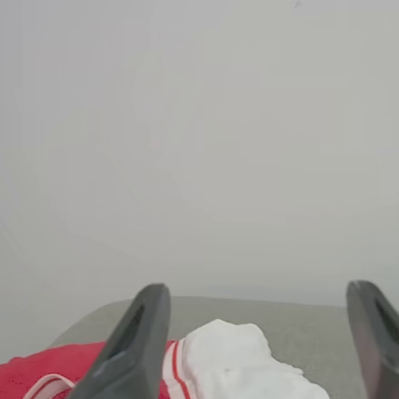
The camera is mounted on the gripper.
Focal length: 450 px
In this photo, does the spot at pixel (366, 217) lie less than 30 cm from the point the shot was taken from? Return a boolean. False
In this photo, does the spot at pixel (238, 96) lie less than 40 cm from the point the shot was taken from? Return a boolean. False
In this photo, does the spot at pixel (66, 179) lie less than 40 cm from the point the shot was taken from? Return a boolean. False
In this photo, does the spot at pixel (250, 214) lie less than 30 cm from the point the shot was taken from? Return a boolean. False
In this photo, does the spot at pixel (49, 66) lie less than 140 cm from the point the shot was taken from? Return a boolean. True
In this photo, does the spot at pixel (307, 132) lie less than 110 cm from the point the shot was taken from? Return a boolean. True
